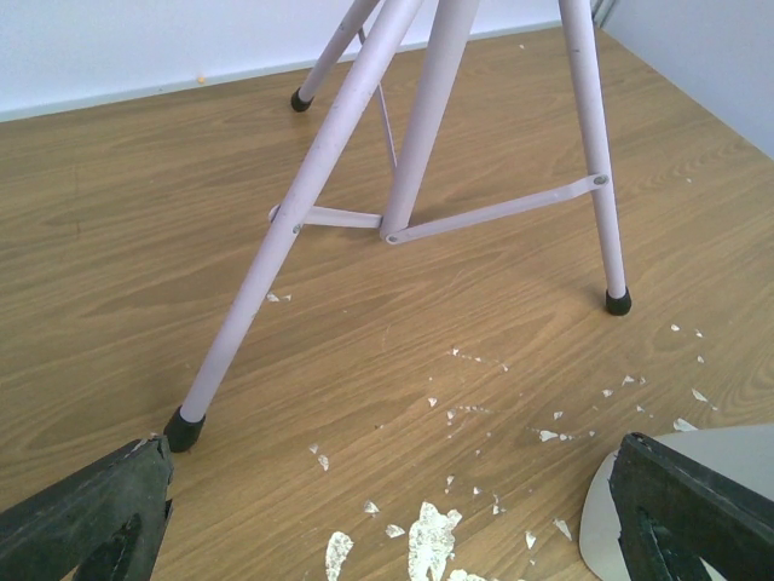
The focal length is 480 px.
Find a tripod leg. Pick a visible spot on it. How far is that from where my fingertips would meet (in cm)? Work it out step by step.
Where the fingertips would meet: pixel (389, 465), depth ≈ 9.5 cm
Tripod leg: pixel (393, 21), depth ≈ 18.4 cm
Forward = object depth - fingertip depth = 18.4 - 9.5 = 8.9 cm
Right of the fingertips ≈ 0.3 cm
Down from the fingertips ≈ -14.1 cm
Total distance = √(forward² + right² + down²) = √(8.9² + 0.3² + (-14.1)²) = 16.7 cm
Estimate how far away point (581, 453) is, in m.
0.33
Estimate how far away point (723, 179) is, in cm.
54.6
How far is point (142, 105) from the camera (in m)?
0.44
